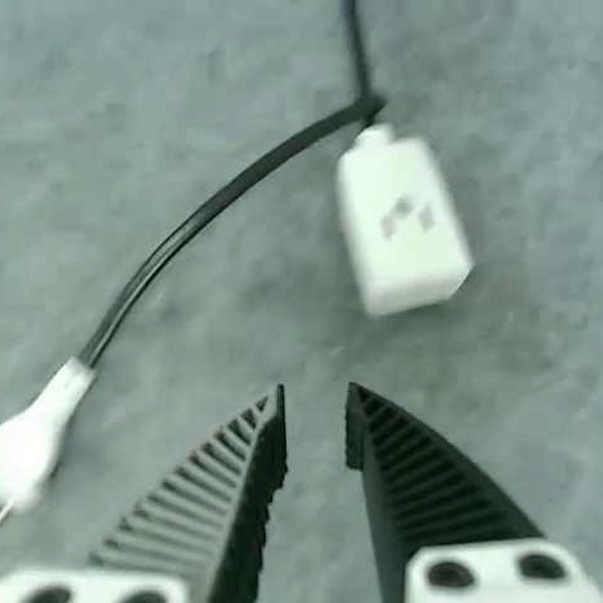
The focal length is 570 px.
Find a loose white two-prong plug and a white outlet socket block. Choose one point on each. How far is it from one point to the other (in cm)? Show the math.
Loose white two-prong plug: pixel (19, 455), depth ≈ 15.5 cm
White outlet socket block: pixel (400, 238), depth ≈ 16.6 cm
Offset in the image plane ≈ 12.1 cm
Depth offset = 16.6 − 15.5 = 1.1 cm
Total distance = √(offset in the image plane² + depth offset²) = √(12.1² + 1.1²) = 12.1 cm
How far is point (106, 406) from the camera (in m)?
0.173
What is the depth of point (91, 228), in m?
0.177
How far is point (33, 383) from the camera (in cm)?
17.1
